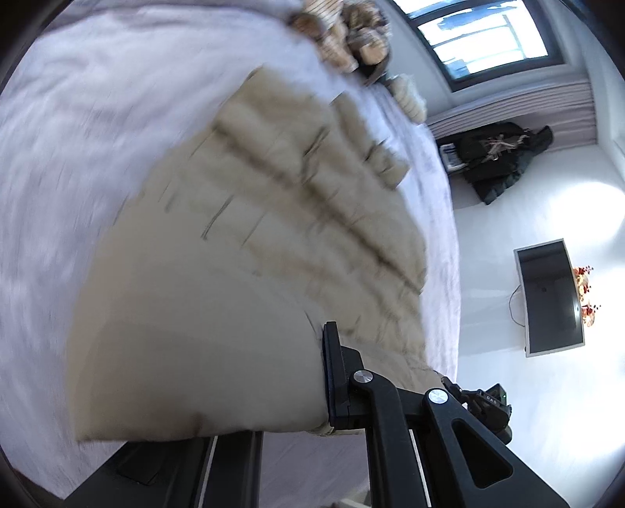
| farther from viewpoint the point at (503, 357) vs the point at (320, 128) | point at (503, 357) |
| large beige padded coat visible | yes |
